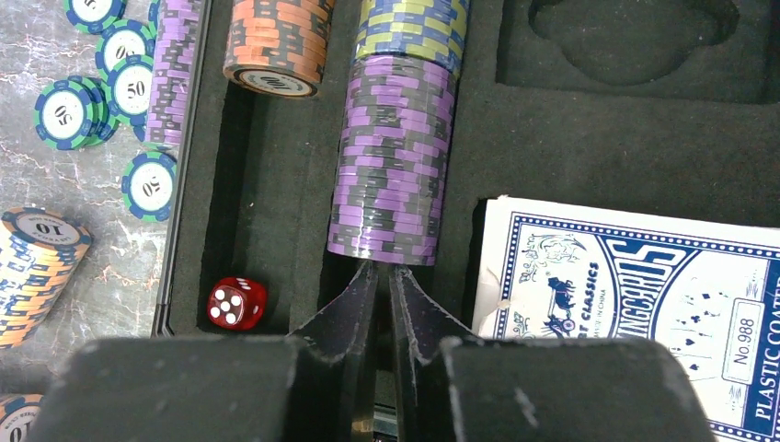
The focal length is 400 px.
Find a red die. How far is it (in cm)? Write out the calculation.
Pixel: (239, 295)
Edges: (209, 297), (263, 310)
Span in pixels = √((263 − 209)² + (310 − 297)²) = 56 px
Actual span ≈ 2.2 cm
Depth = focal length × actual span / span in pixels = 400 × 2.2 / 56 = 15.7 cm
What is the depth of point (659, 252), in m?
0.117
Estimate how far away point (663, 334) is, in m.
0.116
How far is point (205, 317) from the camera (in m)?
0.163
